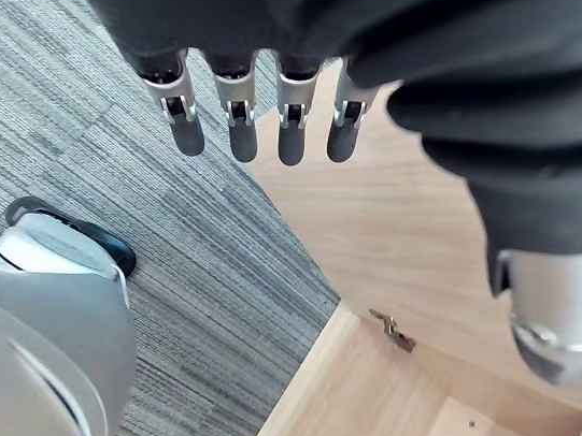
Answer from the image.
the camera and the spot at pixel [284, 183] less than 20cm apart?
No.
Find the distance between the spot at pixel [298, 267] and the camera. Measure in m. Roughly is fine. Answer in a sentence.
The distance between the lens and the spot at pixel [298, 267] is 0.70m.
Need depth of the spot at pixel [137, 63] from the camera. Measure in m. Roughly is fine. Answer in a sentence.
The spot at pixel [137, 63] sits 0.09m from the camera.
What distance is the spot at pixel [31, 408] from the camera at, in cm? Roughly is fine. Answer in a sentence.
The camera sees the spot at pixel [31, 408] at a depth of 16cm.
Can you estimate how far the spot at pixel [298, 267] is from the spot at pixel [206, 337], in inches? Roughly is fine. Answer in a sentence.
From the spot at pixel [206, 337] to the spot at pixel [298, 267] it is 9in.
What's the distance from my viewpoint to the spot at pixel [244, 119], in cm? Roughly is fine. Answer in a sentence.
From where the picture was taken, the spot at pixel [244, 119] is about 15cm away.
